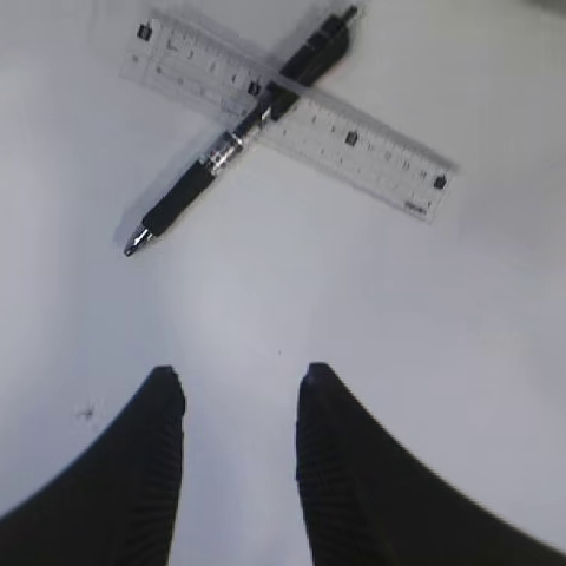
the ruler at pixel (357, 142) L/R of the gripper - right
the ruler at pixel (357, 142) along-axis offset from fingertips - 164 mm
